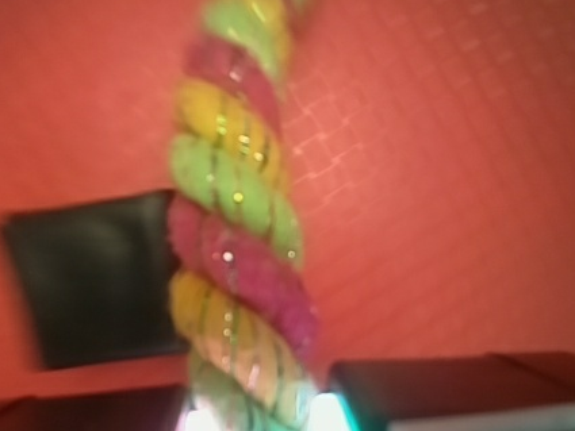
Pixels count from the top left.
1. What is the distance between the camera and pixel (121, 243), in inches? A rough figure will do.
5
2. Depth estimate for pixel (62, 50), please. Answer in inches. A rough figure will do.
5
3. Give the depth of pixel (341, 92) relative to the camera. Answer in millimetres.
143
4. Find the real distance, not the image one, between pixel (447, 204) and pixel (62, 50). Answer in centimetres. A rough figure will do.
13
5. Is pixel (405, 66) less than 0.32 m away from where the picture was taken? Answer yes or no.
yes
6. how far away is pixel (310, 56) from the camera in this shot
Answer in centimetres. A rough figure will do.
14
